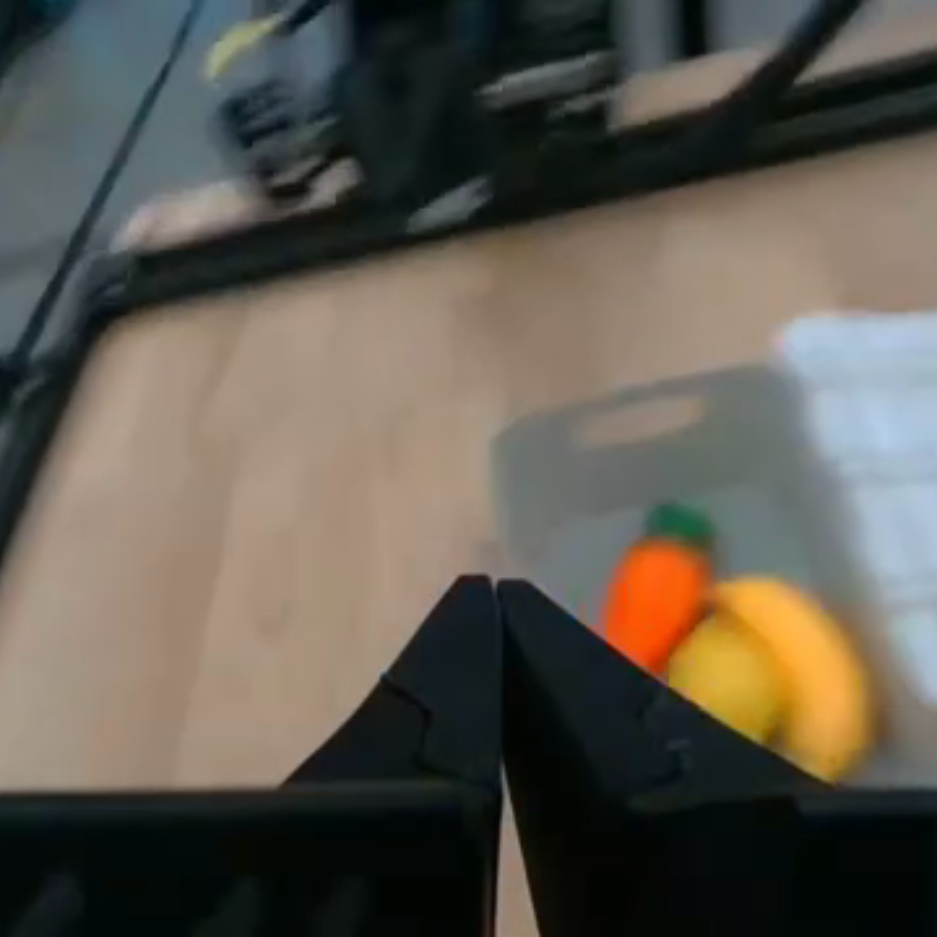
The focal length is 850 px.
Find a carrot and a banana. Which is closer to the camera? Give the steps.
Carrot: at (659, 597), depth ≈ 35.3 cm
Banana: at (826, 730), depth ≈ 30.3 cm
Depths: 30.3 < 35.3
Closer: banana
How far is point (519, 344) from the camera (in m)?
0.529
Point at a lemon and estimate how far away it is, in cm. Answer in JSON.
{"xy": [722, 672], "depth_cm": 31.9}
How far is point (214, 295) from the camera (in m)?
0.662
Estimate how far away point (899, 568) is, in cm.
34.2
